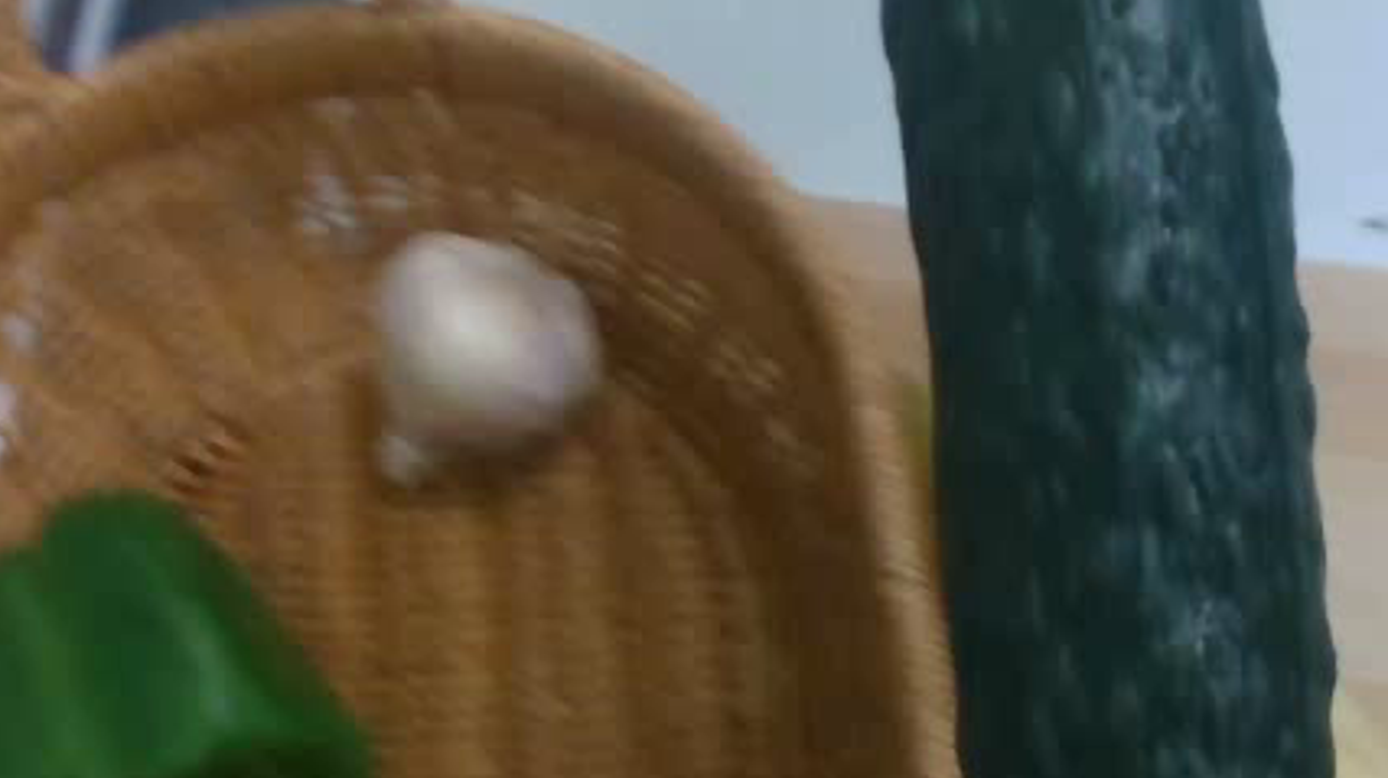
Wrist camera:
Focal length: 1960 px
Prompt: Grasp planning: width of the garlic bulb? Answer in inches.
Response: 1.9

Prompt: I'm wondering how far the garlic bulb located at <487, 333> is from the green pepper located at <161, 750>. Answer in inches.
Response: 4.6

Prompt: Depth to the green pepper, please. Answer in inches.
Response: 15.4

